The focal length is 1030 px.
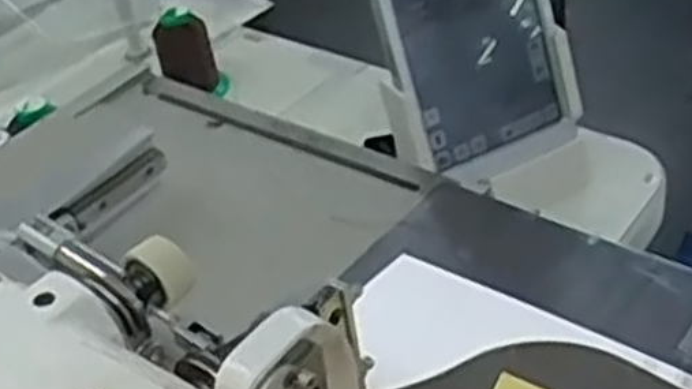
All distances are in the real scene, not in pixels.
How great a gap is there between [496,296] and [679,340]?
0.113 m

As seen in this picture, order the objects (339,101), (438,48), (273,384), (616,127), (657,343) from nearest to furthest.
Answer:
(273,384) → (657,343) → (438,48) → (339,101) → (616,127)

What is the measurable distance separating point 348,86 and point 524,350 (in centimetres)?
55.8

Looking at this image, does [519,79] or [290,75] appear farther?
[290,75]

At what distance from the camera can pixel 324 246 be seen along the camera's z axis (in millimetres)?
693

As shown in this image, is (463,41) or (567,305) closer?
(567,305)

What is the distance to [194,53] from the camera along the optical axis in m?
1.059

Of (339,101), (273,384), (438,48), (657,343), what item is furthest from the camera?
(339,101)

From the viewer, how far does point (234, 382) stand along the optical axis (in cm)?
23.4

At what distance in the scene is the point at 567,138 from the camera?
2.821 ft

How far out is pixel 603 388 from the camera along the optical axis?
0.541m

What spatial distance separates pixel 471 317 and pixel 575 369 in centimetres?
10.0

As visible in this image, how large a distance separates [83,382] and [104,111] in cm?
63.4

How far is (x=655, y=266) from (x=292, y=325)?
410 mm

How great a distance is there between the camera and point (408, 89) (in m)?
0.806

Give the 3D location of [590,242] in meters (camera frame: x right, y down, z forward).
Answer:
(0.154, 0.030, 0.638)

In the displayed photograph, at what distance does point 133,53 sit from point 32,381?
37.99 inches

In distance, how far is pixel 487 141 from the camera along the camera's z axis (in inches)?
33.14

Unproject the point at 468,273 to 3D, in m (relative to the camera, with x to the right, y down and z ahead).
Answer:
(0.076, 0.049, 0.629)

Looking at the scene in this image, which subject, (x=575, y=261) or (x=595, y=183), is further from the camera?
(x=595, y=183)

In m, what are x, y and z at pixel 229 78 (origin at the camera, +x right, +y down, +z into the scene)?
(-0.127, -0.128, 1.144)

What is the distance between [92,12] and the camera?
3.717ft

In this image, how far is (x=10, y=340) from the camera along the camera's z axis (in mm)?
254
